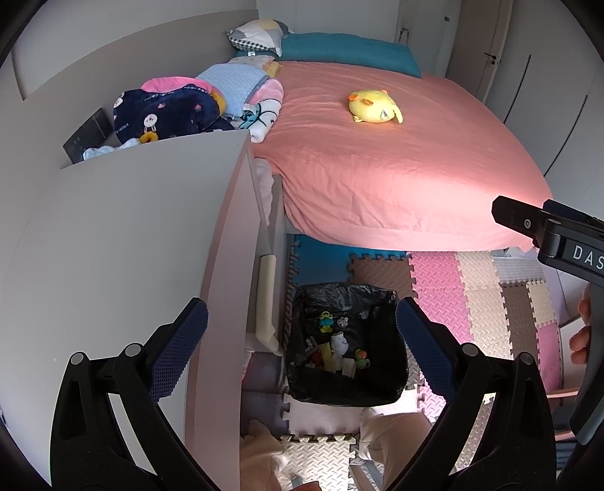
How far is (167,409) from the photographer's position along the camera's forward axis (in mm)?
110

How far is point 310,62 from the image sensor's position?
129.9 cm

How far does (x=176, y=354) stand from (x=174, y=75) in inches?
42.03

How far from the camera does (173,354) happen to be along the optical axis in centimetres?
7.1

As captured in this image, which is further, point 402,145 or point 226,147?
point 402,145

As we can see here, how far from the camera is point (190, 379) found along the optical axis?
0.416 feet

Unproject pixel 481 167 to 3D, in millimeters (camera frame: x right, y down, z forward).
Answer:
(731, -303, 711)

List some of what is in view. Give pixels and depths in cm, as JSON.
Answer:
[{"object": "cabinet", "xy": [132, 246], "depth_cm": 18.0}]

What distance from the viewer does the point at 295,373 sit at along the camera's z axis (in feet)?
1.830

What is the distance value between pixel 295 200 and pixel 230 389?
622 millimetres

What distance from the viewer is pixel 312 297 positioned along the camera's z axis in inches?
28.08

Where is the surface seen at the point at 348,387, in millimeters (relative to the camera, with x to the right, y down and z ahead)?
(129, 413, 556)

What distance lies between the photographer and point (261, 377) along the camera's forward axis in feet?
2.426

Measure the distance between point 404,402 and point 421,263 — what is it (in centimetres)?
61.9

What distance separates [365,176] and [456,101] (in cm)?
119.0

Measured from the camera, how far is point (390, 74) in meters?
1.244

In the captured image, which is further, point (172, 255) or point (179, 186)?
point (179, 186)

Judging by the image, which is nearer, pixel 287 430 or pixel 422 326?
pixel 422 326
